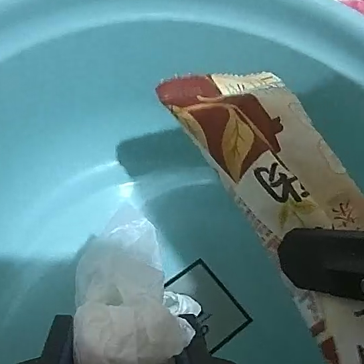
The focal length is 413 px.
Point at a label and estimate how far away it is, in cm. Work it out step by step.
Pixel: (216, 307)
Edge pixels: (179, 271), (234, 337)
Apparent size = sqrt((234 - 179)^2 + (337 - 271)^2) = 86 px
Actual size: about 3.9 cm
Depth = focal length * actual size / apparent size = 413 * 3.9 / 86 = 18.7 cm
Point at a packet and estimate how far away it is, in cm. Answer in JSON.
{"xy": [251, 141], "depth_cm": 13.0}
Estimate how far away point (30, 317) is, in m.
0.177
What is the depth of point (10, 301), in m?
0.178
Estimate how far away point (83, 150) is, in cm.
19.6
